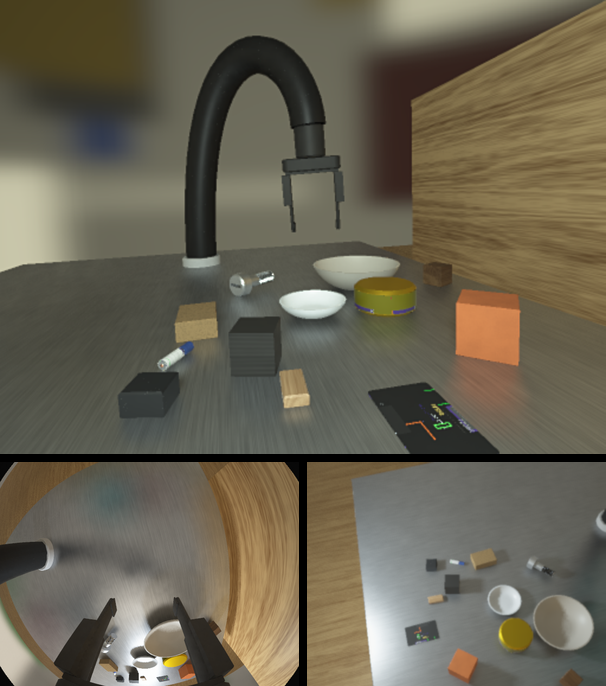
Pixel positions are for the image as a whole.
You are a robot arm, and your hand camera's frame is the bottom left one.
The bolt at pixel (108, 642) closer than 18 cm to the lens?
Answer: nope
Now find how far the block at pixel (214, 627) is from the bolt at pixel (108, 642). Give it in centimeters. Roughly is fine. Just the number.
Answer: 31
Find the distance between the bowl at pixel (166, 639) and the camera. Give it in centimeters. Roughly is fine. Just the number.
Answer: 28
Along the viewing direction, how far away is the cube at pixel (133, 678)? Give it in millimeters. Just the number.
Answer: 303
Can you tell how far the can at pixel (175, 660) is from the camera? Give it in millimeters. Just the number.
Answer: 269
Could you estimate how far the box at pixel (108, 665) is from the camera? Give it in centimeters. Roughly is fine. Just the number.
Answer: 28
